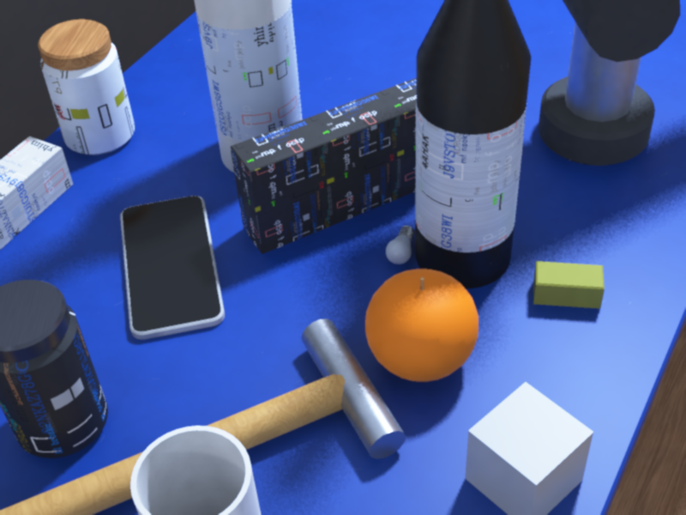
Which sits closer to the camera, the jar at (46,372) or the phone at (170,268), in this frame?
jar
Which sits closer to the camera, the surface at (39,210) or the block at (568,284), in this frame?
block at (568,284)
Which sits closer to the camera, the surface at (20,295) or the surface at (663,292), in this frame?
surface at (20,295)
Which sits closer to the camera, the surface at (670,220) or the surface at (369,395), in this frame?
surface at (369,395)
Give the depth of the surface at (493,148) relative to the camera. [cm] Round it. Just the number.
67
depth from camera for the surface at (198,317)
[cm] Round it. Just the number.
75
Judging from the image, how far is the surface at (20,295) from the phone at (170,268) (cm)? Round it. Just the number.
18
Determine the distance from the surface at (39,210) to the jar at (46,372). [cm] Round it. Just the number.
27
